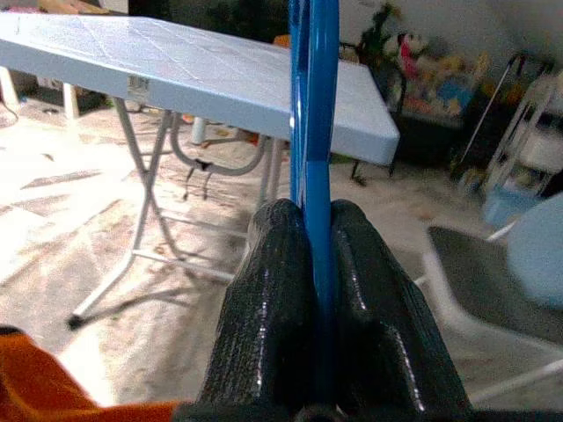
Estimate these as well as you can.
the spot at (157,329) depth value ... 1.008m.
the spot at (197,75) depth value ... 0.554m.
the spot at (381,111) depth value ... 0.557m.
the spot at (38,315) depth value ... 0.977m.
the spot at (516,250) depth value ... 0.865m.
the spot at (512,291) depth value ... 0.801m.
